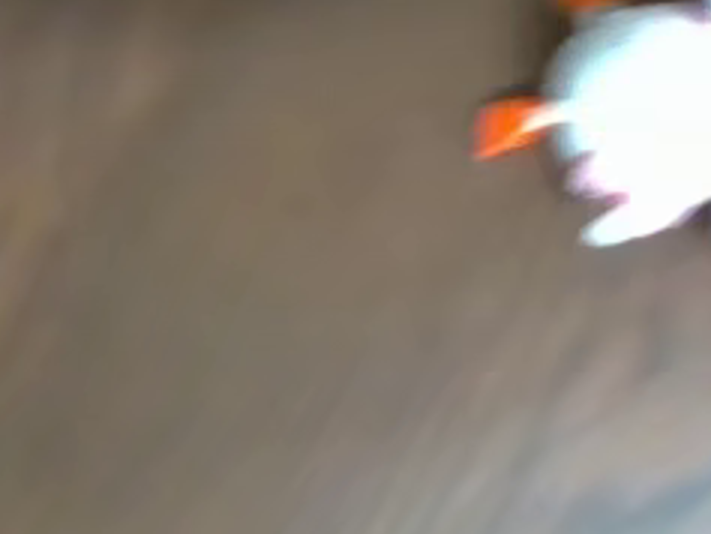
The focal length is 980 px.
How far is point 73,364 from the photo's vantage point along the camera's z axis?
1.029ft

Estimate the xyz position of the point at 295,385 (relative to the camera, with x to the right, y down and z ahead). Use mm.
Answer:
(-18, 37, 306)

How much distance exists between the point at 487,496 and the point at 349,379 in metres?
0.057

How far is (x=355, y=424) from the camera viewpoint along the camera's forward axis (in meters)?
0.303

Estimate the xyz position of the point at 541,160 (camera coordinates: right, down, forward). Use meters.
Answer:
(0.058, -0.032, 0.297)

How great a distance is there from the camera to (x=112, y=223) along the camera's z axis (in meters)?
0.312

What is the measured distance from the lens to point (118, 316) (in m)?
0.312

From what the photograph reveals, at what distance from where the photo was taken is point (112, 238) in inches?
12.30

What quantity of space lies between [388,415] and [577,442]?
0.195ft

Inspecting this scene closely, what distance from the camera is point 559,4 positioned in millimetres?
297

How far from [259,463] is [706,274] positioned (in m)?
0.151

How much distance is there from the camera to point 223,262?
1.012 ft

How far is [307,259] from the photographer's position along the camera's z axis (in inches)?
12.02

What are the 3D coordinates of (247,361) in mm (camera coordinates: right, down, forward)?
(-33, 30, 307)

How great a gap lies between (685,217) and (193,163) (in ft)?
0.499

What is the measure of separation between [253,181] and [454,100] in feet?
0.218

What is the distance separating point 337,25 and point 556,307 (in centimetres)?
10.9

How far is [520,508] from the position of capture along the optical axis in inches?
11.70
